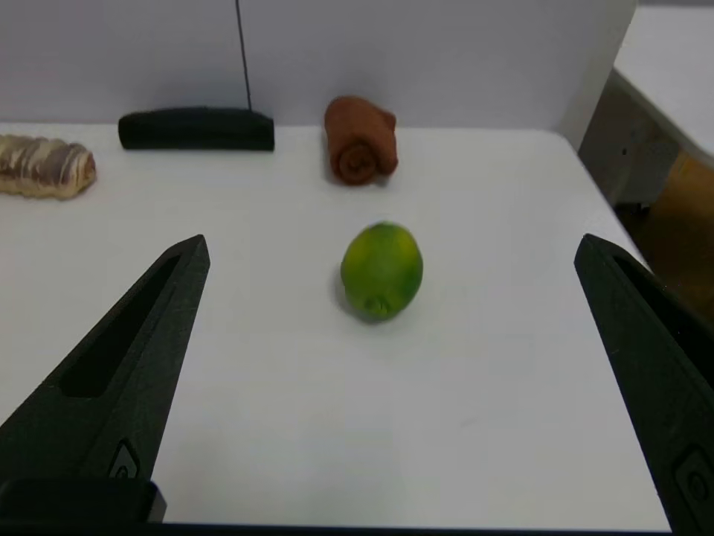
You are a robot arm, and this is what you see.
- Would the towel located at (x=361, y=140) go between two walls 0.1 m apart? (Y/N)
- Y
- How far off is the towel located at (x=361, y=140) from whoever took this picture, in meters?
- The depth is 0.489 m.
